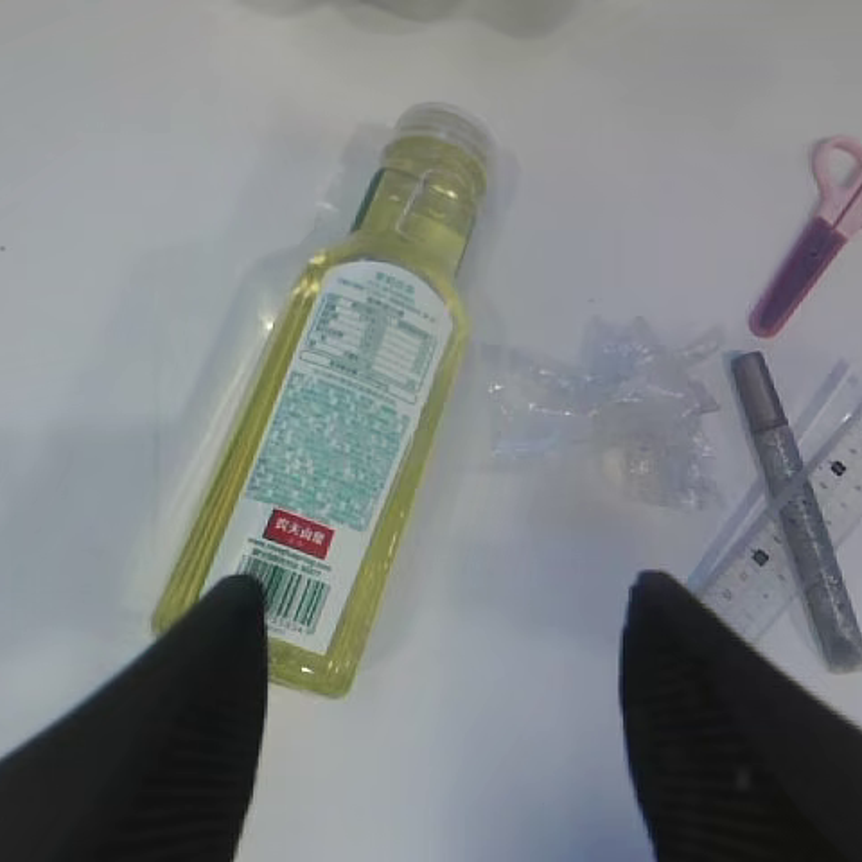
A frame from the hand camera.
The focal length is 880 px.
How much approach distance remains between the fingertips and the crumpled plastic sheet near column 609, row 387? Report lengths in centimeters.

23.5 centimeters

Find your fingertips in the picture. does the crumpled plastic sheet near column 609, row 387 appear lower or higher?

higher

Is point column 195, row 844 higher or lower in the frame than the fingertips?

lower

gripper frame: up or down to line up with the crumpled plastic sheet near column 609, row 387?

down

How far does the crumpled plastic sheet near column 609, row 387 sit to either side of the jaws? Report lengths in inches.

2.7 inches to the right

